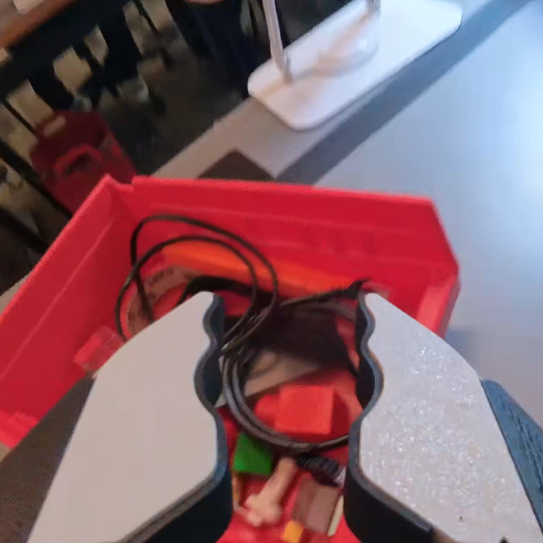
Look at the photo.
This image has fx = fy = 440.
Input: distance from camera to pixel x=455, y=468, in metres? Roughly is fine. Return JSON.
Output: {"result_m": 0.07}
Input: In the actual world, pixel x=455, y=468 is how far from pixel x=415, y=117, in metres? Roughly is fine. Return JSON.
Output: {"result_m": 0.44}
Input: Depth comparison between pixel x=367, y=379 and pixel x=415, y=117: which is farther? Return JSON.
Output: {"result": "pixel x=415, y=117"}
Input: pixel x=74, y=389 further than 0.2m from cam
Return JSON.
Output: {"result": false}
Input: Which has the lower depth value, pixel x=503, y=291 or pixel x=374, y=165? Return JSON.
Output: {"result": "pixel x=503, y=291"}
